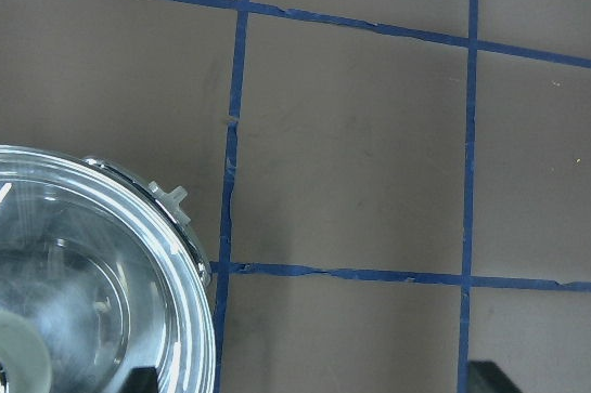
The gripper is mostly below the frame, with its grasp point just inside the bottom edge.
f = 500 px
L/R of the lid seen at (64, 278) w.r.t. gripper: left
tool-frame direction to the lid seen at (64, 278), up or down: down
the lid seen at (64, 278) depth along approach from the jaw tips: 9 in
